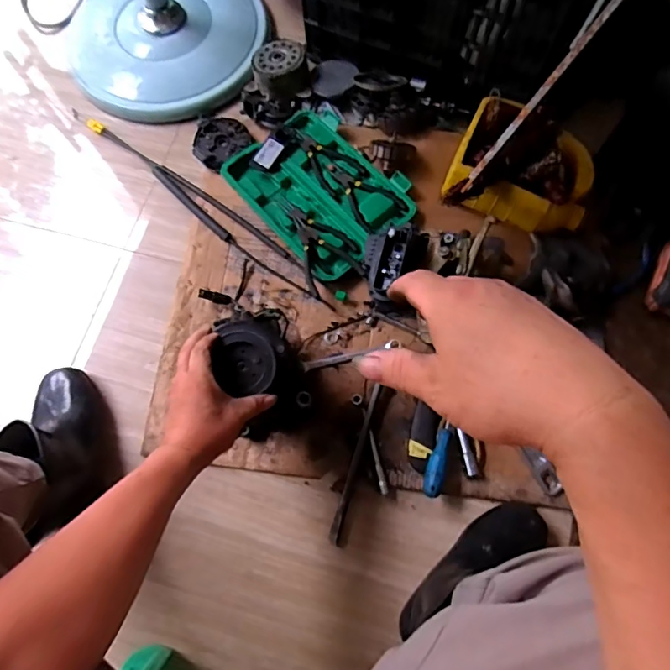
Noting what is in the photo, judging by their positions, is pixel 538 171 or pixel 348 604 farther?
pixel 538 171

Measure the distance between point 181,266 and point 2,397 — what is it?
2.139 feet

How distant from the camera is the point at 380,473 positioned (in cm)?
73.0

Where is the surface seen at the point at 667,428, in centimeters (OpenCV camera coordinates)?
(13.4, 3.8, 20.0)

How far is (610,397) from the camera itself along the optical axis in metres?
0.200

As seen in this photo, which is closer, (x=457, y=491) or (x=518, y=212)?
(x=457, y=491)

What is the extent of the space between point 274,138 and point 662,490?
2.771 feet

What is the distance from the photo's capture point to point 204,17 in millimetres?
1029

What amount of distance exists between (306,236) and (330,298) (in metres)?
0.114

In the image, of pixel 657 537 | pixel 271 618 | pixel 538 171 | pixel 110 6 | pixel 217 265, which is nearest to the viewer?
pixel 657 537

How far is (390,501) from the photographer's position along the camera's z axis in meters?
0.726

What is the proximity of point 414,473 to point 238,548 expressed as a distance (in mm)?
277

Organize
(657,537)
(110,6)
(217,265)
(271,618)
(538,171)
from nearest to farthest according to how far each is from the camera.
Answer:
(657,537), (271,618), (538,171), (217,265), (110,6)

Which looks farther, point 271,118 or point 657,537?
point 271,118

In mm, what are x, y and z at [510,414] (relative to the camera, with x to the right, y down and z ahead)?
(76, 34, 215)

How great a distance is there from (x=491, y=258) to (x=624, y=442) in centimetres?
67.8

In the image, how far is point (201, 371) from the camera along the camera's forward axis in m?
0.528

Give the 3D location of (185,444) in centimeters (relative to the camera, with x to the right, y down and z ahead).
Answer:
(-14.7, 10.8, 49.0)

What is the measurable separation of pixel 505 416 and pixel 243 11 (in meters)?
1.117

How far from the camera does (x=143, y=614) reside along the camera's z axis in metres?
0.677

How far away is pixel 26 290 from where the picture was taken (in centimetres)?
108.6

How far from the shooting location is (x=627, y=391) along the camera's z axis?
0.671ft

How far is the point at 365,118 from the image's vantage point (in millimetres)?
954
